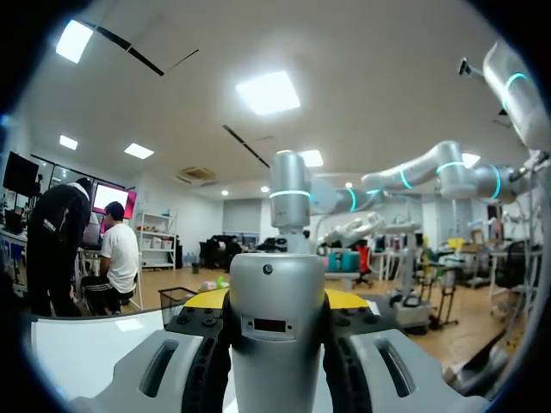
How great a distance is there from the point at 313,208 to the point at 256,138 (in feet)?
8.762

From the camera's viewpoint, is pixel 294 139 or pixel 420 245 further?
pixel 420 245

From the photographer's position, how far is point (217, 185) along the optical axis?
16.405 ft

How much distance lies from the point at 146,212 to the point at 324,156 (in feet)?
14.646

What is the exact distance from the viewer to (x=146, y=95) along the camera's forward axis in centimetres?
150.6

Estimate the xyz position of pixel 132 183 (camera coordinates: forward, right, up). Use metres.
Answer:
(3.988, -4.318, 0.857)

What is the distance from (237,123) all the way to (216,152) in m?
1.056

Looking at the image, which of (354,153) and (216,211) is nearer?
(354,153)

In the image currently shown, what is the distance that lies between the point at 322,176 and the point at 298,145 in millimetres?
1299

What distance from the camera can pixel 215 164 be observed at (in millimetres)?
3803

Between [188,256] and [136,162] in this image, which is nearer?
[136,162]

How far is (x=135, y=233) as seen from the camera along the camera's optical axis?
356.7cm

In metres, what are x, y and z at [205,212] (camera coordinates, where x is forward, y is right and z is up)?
(5.838, -2.533, 0.000)

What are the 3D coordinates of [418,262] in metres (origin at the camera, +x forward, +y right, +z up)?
(3.154, 3.156, -1.136)

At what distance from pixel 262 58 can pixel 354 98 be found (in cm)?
117.3

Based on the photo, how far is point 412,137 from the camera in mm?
2216

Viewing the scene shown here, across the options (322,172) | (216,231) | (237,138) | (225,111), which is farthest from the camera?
(216,231)

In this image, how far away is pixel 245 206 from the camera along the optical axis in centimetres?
596.7

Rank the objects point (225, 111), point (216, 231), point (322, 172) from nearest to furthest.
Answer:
point (225, 111)
point (322, 172)
point (216, 231)

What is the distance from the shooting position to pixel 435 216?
3248 mm

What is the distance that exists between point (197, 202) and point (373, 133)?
5.301 metres

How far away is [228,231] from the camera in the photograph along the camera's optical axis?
6.046 meters

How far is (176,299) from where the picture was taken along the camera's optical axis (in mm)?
297
